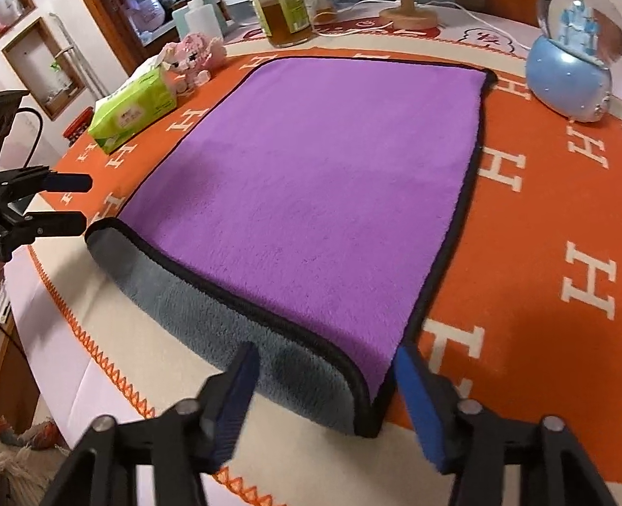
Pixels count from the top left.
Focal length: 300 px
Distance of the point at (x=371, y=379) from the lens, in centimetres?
13.6
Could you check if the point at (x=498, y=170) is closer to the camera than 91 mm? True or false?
False
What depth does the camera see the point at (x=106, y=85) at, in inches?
48.6
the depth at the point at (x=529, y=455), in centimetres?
5.5
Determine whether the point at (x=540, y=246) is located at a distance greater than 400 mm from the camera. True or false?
False
